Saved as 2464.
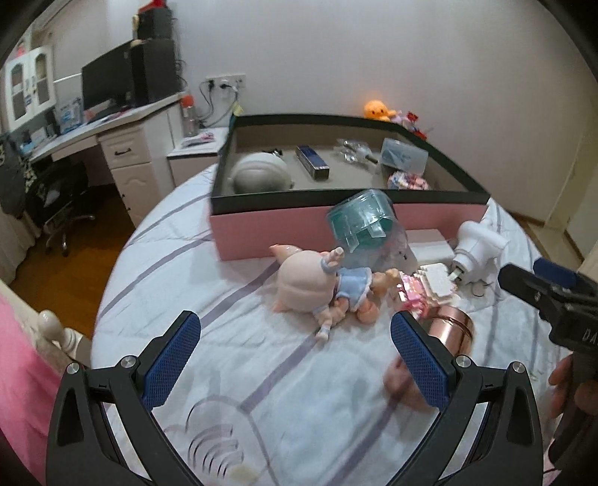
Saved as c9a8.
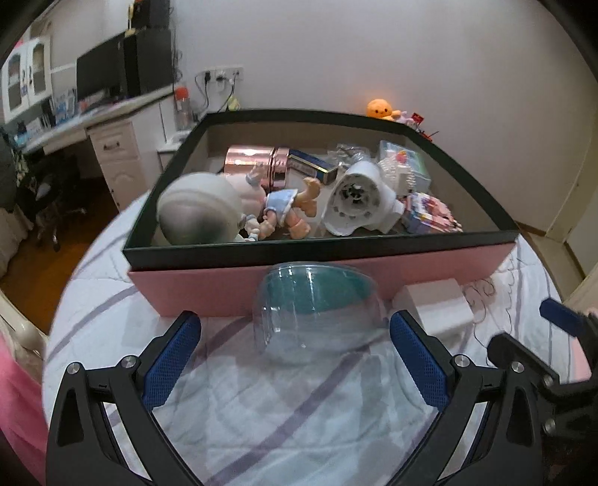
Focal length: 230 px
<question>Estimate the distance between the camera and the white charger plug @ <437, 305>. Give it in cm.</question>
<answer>Estimated at 11.9 cm.</answer>
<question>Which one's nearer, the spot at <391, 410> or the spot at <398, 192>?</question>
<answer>The spot at <391, 410>, by the look of it.</answer>
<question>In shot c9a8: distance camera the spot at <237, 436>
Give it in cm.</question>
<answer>Around 8.1 cm.</answer>
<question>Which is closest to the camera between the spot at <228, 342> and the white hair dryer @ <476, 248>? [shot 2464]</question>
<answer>The spot at <228, 342>, I think.</answer>
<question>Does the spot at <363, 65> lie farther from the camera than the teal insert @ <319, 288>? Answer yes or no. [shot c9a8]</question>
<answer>yes</answer>
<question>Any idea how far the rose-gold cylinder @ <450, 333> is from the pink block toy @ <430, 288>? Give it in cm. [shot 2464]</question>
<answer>approx 4.8 cm</answer>
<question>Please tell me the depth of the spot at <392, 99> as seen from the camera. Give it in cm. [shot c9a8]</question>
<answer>103.1 cm or so.</answer>
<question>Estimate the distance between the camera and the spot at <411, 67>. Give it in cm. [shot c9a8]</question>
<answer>Approximately 86.7 cm.</answer>
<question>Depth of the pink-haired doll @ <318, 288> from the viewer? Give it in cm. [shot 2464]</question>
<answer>I'd say 13.3 cm.</answer>
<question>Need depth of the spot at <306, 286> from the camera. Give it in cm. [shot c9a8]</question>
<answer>It's about 9.1 cm away.</answer>
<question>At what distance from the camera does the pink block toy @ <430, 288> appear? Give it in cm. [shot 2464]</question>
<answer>Roughly 14.2 cm from the viewpoint.</answer>
